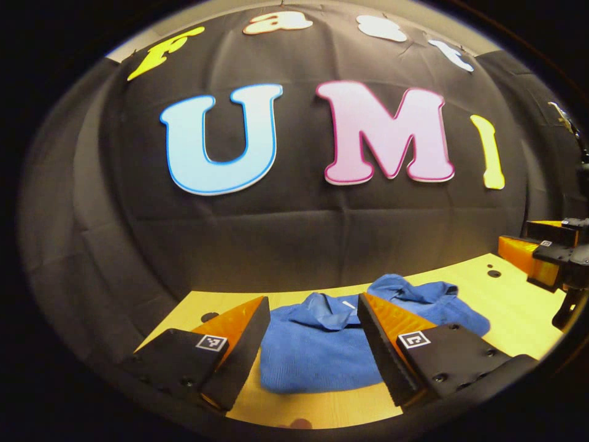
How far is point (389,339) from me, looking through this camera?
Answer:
About 7.2 centimeters.
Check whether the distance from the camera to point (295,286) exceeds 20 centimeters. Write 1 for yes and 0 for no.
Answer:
1
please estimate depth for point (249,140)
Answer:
Its depth is about 41.2 centimeters.
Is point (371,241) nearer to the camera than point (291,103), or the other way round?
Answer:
Point (291,103) is closer to the camera.
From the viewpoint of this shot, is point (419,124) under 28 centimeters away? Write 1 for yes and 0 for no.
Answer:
0
